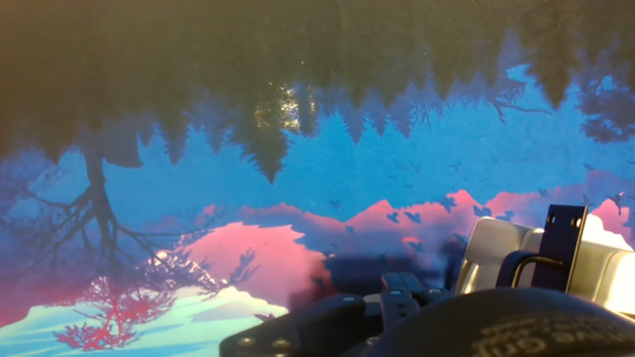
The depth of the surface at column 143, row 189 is 0.412 metres.
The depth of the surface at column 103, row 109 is 0.410 metres.
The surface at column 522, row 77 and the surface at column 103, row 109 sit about 0.390 metres from each other.
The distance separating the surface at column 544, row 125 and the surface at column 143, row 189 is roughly 0.381 metres.
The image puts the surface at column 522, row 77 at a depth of 0.428 metres.
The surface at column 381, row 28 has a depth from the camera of 0.420 metres.
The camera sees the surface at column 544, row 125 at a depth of 0.429 metres.
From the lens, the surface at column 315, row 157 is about 0.420 metres away.
